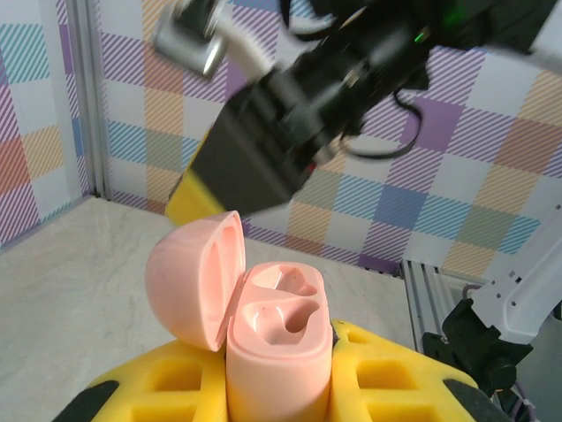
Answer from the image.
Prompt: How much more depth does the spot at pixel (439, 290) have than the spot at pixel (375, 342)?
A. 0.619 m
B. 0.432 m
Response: A

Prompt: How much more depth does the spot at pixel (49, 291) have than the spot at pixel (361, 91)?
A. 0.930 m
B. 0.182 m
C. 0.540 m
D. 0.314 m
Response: D

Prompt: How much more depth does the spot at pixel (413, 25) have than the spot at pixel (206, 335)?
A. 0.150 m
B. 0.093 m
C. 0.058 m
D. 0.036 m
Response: A

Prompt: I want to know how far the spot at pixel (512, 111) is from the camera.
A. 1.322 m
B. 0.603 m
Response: B

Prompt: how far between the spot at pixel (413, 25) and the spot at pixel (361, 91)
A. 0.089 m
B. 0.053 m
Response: B

